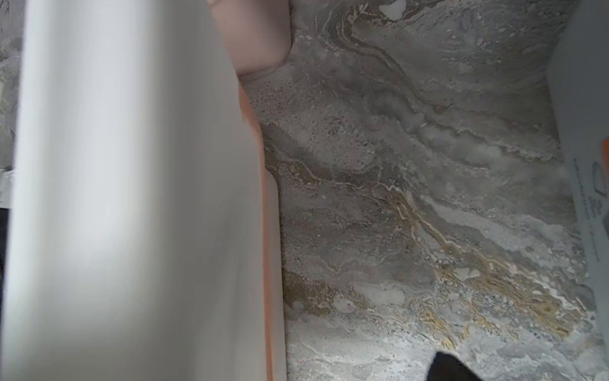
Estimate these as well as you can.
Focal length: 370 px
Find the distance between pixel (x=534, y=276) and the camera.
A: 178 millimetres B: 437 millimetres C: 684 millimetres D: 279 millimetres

D

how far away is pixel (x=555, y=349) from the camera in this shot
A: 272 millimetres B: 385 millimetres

A

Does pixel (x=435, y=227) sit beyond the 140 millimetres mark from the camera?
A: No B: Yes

B

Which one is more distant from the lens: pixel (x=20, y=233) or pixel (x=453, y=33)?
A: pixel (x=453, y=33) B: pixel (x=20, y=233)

A

